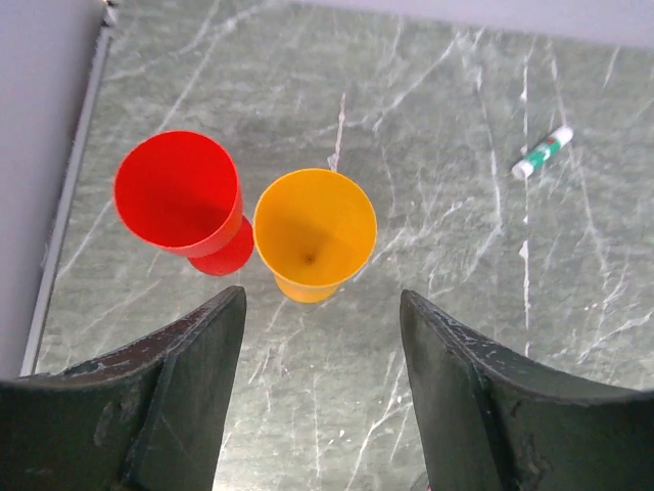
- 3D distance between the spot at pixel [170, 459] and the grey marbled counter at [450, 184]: 42.8 centimetres.
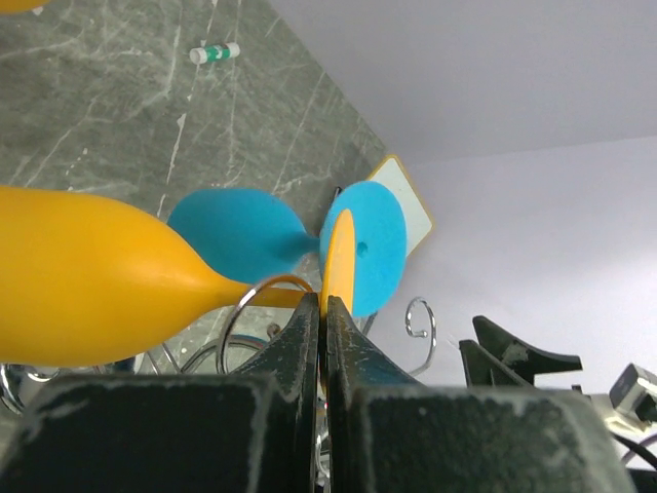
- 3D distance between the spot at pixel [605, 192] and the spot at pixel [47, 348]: 97.2 centimetres.
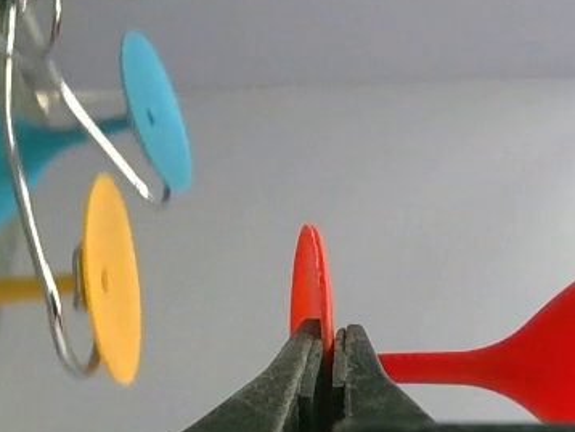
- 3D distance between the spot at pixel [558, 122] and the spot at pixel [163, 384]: 62.9 centimetres.
